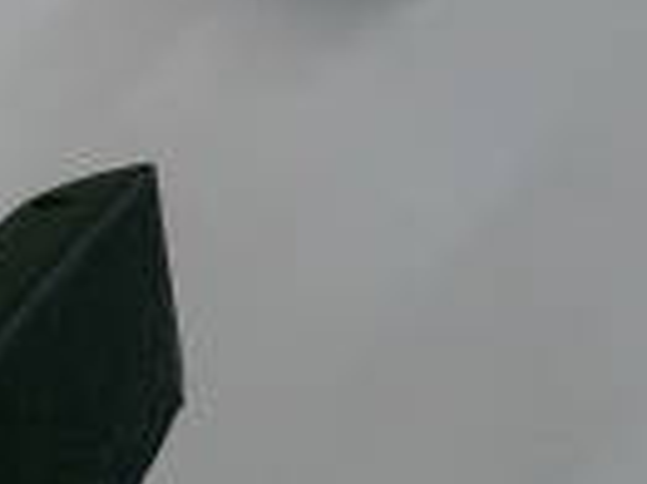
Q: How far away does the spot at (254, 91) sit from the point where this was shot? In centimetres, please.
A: 25.1 centimetres
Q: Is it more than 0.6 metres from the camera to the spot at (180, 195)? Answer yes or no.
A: No
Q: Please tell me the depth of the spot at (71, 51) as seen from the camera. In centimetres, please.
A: 26.5 centimetres
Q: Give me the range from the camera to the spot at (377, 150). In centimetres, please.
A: 23.9 centimetres
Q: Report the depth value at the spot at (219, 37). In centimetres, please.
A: 26.0 centimetres
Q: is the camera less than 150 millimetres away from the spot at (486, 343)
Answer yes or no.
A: No
